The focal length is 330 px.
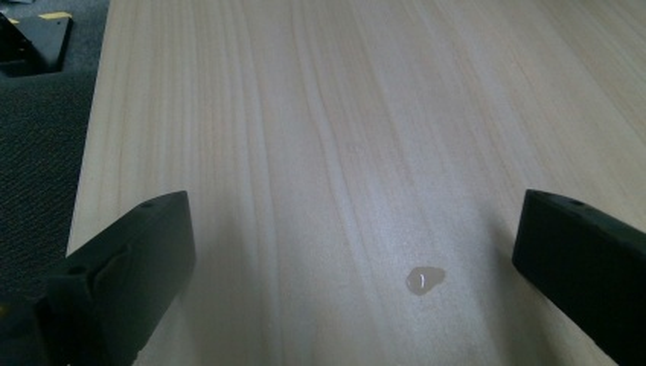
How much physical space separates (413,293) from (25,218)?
0.708 feet

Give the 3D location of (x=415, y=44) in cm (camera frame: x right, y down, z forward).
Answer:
(3.8, -5.7, 13.5)

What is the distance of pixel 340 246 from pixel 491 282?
0.043 metres

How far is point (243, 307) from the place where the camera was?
9.0 cm

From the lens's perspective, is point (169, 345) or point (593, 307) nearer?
point (593, 307)

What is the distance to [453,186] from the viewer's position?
10.6 cm

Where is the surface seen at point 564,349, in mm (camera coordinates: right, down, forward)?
(62, 43, 84)

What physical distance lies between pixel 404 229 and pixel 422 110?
0.154ft

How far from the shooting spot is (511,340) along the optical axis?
8.5 cm

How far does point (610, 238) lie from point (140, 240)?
0.287ft

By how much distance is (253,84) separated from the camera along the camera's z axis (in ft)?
0.414

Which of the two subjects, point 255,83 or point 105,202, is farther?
point 255,83

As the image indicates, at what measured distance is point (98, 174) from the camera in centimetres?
10.9

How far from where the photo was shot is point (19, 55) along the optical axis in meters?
1.040

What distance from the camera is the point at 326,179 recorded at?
107 mm

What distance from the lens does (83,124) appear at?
20.4 cm

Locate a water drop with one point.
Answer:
(424, 279)
